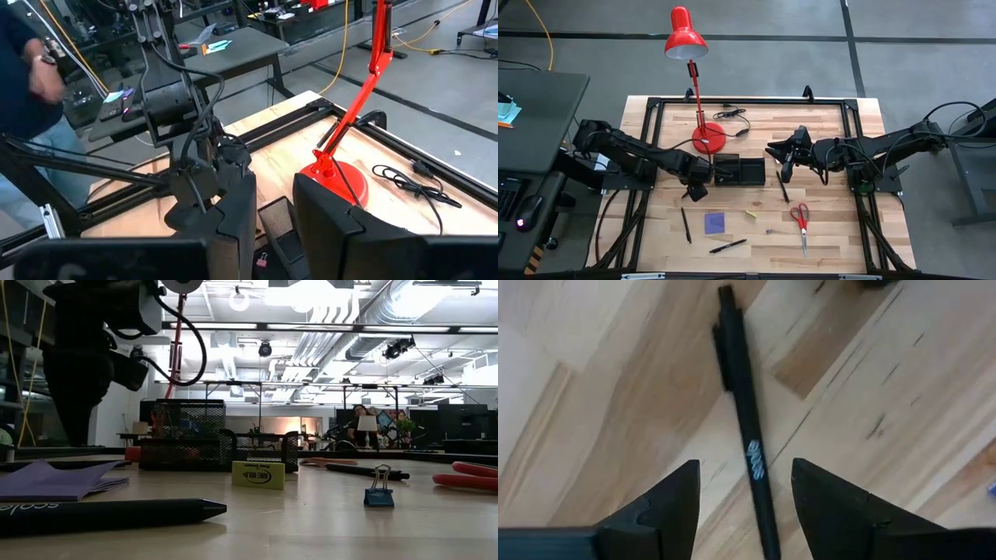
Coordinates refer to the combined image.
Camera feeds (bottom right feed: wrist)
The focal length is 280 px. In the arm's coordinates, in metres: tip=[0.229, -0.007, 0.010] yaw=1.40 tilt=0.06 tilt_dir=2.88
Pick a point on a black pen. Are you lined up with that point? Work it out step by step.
Black pen: pixel (747, 435)
Going straight down, the gripper lands at: (747, 452)
Error right in the image ≈ 0.001 m
Error up in the image ≈ 0.008 m
Image right, in the arm's axes = (cos(yaw), sin(yaw)) = (cos(1.40), sin(1.40)) = (0.170, 0.985)
Image up, in the arm's axes = (-sin(yaw), cos(yaw)) = (-0.985, 0.170)
Move = error right × image right + error up × image up = 0.001 × (0.170, 0.985) + 0.008 × (-0.985, 0.170) = (-0.008, 0.002) m
New position = tip + move = (0.229, -0.007) + (-0.008, 0.002) = (0.221, -0.005) m
Length of the move = √((-0.008)² + 0.002²) = 0.008 m
Lined up (within 0.02 m)? 0.008 < 0.02, so yes
